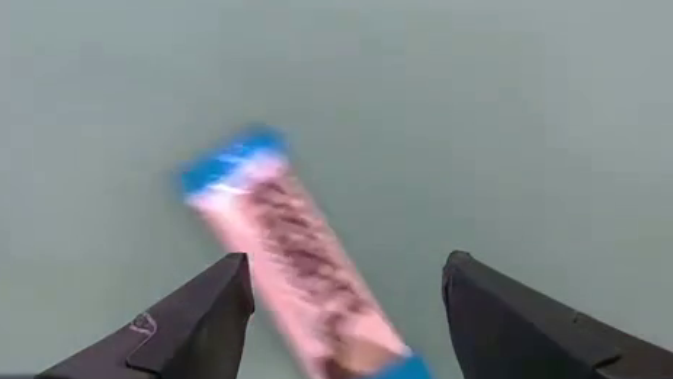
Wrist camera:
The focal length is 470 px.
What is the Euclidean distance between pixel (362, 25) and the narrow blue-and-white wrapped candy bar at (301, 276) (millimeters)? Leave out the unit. 84
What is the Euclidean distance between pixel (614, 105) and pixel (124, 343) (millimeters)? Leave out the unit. 157
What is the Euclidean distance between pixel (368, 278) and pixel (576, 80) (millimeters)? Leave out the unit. 92
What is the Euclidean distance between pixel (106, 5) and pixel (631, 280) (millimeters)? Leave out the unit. 195
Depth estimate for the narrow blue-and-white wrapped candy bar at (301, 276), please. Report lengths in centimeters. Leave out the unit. 15
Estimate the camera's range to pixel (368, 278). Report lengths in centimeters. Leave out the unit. 15
